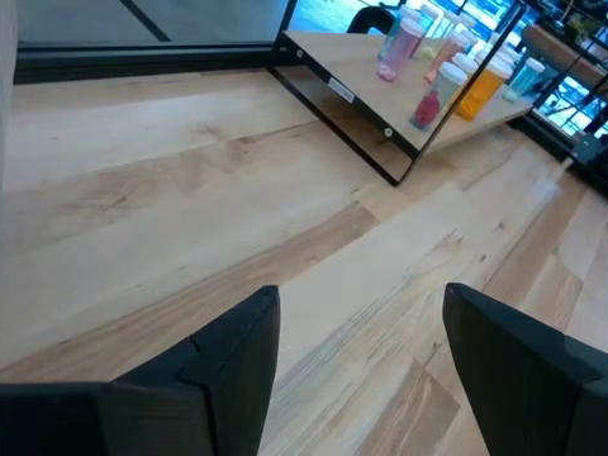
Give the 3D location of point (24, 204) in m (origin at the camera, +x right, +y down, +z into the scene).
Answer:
(-0.156, -0.013, 0.236)

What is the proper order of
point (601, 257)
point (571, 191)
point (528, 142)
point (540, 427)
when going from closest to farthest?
point (540, 427)
point (601, 257)
point (571, 191)
point (528, 142)

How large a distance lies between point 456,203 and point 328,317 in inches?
9.18

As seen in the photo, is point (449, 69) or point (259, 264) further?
point (449, 69)

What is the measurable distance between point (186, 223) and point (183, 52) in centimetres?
19.5

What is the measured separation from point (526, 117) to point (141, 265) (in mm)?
679

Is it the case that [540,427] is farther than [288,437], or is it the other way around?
[288,437]

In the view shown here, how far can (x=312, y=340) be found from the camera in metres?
0.247

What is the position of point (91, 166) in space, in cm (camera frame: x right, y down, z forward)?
(-13.7, -4.0, 27.2)

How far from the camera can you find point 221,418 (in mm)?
64

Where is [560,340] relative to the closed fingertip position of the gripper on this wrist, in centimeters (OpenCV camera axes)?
(3.0, 0.0, -3.9)

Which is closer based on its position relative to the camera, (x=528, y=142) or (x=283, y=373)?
(x=283, y=373)

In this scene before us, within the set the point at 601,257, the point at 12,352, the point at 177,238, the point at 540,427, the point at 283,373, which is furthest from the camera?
the point at 601,257

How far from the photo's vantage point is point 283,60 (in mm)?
455

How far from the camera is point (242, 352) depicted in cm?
7.3

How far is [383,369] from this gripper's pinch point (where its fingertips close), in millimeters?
162

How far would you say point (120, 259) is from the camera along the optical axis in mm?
236

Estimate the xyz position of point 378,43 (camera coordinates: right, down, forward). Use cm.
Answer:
(9.6, -23.8, 52.7)

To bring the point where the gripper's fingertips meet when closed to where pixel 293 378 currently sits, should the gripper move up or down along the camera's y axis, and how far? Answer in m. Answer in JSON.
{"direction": "down", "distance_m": 0.063}

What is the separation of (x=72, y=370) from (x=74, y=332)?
19 millimetres

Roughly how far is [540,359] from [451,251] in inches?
12.36

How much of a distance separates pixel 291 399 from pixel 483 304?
0.512ft

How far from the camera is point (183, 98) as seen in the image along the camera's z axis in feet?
1.180

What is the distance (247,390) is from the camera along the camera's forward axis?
0.251 feet

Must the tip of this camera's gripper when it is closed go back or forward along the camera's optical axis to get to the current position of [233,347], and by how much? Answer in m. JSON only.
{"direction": "back", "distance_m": 0.038}

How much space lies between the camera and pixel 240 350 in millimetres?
72

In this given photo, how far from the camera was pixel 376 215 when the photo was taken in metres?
0.355
